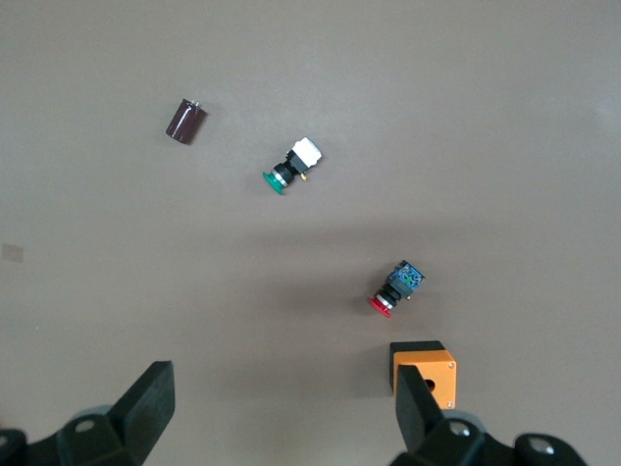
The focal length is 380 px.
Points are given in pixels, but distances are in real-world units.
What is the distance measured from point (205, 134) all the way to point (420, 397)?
0.469 metres

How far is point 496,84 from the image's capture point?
49.9cm

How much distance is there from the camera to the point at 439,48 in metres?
0.492

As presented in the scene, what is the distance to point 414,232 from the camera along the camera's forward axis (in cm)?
53.5

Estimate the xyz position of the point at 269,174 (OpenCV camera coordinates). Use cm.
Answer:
(-5.4, -7.7, 50.1)

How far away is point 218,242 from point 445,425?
18.41 inches

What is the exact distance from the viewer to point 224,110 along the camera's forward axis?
0.508 m

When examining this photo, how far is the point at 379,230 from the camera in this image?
1.754 feet

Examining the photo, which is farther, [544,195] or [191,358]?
[191,358]

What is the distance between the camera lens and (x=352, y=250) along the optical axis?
1.772ft

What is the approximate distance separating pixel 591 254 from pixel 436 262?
224 millimetres

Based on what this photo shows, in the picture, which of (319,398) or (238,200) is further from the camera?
(319,398)

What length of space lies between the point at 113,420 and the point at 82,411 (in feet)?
1.968

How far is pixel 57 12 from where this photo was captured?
1.607 feet

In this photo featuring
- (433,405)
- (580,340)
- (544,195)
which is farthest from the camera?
(580,340)

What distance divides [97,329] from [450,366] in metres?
0.511

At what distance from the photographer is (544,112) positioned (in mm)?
505

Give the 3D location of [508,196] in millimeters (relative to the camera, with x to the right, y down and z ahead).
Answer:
(276, -51, 525)

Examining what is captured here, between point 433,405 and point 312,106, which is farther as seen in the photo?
point 312,106

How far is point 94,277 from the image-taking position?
0.551 meters

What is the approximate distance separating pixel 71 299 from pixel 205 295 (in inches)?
7.86

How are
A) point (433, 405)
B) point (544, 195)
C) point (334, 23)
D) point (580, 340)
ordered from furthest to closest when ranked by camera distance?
point (580, 340) > point (544, 195) > point (334, 23) > point (433, 405)

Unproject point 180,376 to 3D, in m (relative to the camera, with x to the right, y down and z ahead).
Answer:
(-0.199, 0.218, 0.577)
